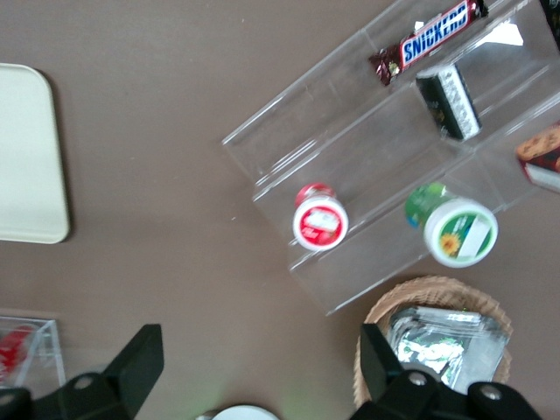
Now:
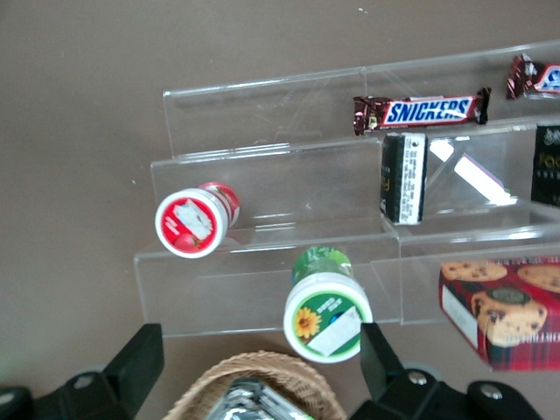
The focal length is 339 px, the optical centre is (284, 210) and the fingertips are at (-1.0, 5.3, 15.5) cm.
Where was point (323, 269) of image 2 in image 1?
[436, 203]
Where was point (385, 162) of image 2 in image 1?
[429, 99]
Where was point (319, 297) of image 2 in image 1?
[450, 223]
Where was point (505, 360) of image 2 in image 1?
out of view
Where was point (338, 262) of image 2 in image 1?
[440, 192]
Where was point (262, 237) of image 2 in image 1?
[365, 205]
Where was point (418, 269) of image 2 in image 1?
[496, 163]
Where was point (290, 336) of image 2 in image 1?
[442, 258]
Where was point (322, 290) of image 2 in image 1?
[450, 217]
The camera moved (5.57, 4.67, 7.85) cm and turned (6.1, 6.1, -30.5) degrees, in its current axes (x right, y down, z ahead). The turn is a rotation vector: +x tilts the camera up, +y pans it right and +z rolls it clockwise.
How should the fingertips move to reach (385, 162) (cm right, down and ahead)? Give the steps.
Same point in image 1: (429, 99)
Lens distortion: small
Corrected for the turn = (429, 99) rotated by (-6.1, -6.1, 30.5) degrees = (412, 214)
Disparity in y = 214 - 162 = 52 px
Pixels from centre = 214 - 210 = 4 px
Depth = (focal length * move down - pixels from centre * move ahead) / disparity = (339 * 4.67 - 4 * 7.85) / 52 = (1583.13 - 31.4) / 52 = 1551.73 / 52 = 29.8 cm
Right of the camera = (x - centre x) * depth / focal length = (385 - 284) * 29.8 / 339 = 8.9 cm
Down from the camera = (y - centre y) * depth / focal length = (162 - 210) * 29.8 / 339 = -4.2 cm
Offset = (right, down, depth) - fingertips = (8.9, -4.2, 29.8) - (-1.0, 5.3, 15.5) = (9.9, -9.5, 14.3) cm
If I closed now, would that point be between the fingertips? no
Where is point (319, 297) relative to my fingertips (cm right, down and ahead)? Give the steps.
Same point in image 1: (450, 223)
Lens distortion: small
Corrected for the turn = (450, 223) rotated by (-6.1, -6.1, 30.5) degrees = (374, 329)
Disparity in x = 374 - 319 = 55 px
Pixels from centre = 374 - 284 = 90 px
Depth = (focal length * move right - pixels from centre * move ahead) / disparity = (339 * 5.57 - 90 * 7.85) / 55 = (1888.23 - 706.5) / 55 = 1181.73 / 55 = 21.5 cm
Right of the camera = (x - centre x) * depth / focal length = (319 - 284) * 21.5 / 339 = 2.2 cm
Down from the camera = (y - centre y) * depth / focal length = (297 - 210) * 21.5 / 339 = 5.5 cm
Offset = (right, down, depth) - fingertips = (2.2, 5.5, 21.5) - (-1.0, 5.3, 15.5) = (3.2, 0.2, 6.0) cm
If I closed now, would that point be between the fingertips? no
